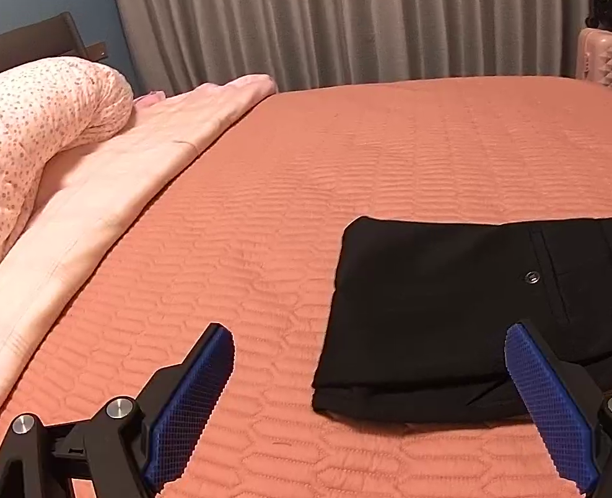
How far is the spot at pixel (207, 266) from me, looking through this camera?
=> ~51.6 centimeters
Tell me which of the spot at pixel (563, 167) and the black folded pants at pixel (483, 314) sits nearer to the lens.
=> The black folded pants at pixel (483, 314)
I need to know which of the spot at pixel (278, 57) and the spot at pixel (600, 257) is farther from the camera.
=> The spot at pixel (278, 57)
